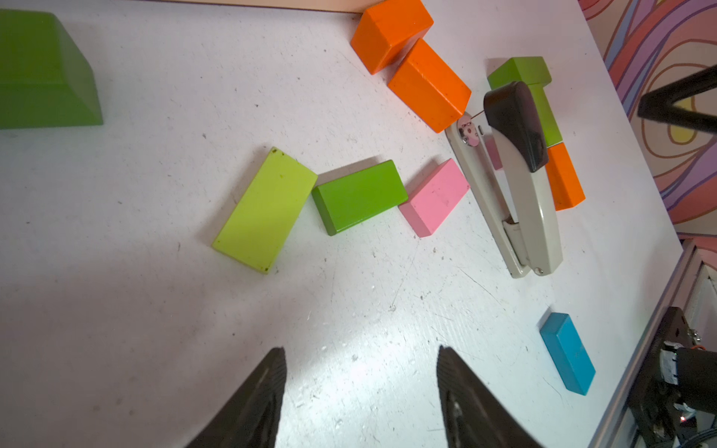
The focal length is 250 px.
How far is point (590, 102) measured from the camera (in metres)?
0.375

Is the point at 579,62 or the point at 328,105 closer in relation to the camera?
the point at 328,105

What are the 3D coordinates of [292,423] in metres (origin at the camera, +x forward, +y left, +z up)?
(0.132, 0.035, -0.100)

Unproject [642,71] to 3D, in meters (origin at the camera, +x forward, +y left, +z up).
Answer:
(0.442, -0.500, 0.246)

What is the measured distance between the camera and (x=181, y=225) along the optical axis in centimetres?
12.6

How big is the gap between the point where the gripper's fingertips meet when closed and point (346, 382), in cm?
6.5

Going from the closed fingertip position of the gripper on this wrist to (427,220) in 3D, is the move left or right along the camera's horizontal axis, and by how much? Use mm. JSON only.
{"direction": "right", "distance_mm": 47}

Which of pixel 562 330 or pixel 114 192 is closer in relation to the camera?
pixel 114 192

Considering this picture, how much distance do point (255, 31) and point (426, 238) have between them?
6.98 inches

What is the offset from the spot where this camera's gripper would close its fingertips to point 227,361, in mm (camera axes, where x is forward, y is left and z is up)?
(29, 66, -15)

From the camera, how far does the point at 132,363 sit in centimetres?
10.9

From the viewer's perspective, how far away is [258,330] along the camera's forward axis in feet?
0.435

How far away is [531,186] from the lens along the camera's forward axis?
0.190 meters

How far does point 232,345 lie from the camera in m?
0.126

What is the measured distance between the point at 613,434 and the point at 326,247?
34.1 centimetres

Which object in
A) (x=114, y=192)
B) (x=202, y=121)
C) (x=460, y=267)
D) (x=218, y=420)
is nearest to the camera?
(x=218, y=420)

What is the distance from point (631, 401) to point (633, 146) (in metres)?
0.371

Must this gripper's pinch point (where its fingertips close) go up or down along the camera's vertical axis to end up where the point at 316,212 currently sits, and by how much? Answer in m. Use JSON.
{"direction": "up", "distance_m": 0.055}

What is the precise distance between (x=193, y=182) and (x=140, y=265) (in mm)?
44

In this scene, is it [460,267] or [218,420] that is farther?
[460,267]

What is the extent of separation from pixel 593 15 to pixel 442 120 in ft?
1.746

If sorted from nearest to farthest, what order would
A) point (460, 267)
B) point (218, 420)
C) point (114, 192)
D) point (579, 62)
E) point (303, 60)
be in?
point (218, 420) < point (114, 192) < point (303, 60) < point (460, 267) < point (579, 62)

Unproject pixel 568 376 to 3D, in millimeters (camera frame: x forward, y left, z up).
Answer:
(224, -186, -131)

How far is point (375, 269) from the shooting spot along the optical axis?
169 mm

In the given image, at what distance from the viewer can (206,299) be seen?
125 millimetres

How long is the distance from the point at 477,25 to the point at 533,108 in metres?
0.158

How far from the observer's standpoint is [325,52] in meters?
0.184
